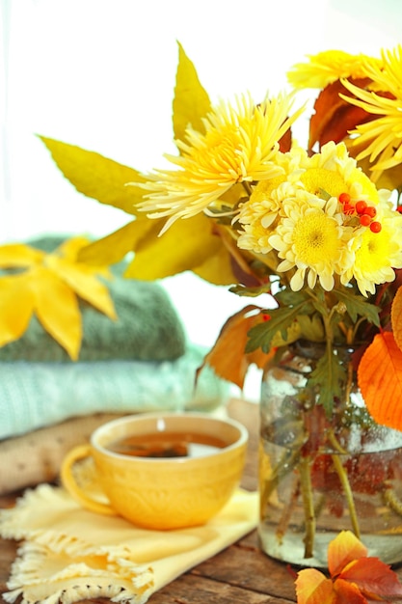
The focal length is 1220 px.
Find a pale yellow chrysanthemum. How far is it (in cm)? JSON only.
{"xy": [220, 156], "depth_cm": 73.8}
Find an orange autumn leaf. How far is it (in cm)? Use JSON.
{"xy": [235, 347], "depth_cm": 87.1}
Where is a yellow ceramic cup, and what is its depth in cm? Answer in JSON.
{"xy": [161, 476], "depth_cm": 89.4}
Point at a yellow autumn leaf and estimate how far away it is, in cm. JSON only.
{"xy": [174, 249], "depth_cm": 87.1}
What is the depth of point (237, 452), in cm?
91.8
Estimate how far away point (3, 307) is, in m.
1.034
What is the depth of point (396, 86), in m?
0.747
